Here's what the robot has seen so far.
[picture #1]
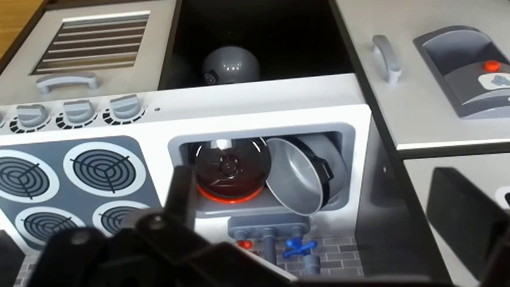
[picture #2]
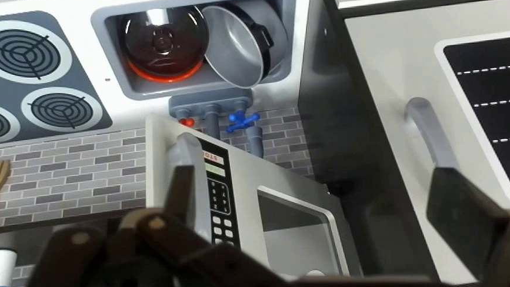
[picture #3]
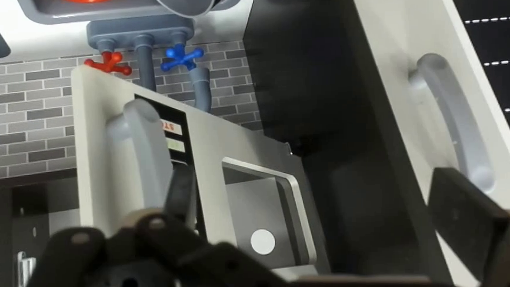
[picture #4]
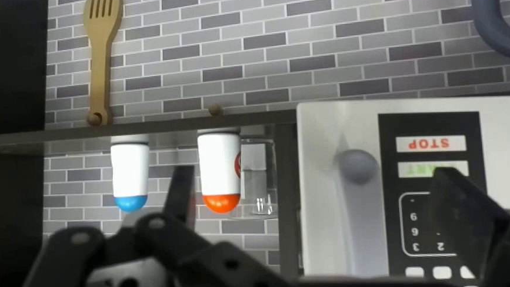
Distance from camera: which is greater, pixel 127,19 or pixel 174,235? pixel 127,19
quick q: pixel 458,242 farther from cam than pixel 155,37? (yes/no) no
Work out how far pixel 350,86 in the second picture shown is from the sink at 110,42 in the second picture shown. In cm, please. approximately 31.5 centimeters
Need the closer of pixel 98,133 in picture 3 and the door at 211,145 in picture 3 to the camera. pixel 98,133 in picture 3
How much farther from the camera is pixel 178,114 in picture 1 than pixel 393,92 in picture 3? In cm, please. 29.0 centimeters
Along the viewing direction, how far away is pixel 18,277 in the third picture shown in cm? approximately 37.2 centimeters
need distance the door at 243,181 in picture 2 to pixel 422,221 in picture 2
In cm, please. approximately 15.2 centimeters
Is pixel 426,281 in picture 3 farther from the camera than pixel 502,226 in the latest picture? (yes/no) no
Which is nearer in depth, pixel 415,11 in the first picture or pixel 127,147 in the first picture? pixel 127,147 in the first picture
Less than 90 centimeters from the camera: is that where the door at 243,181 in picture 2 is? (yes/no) yes
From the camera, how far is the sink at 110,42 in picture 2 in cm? approximately 54.8 centimeters
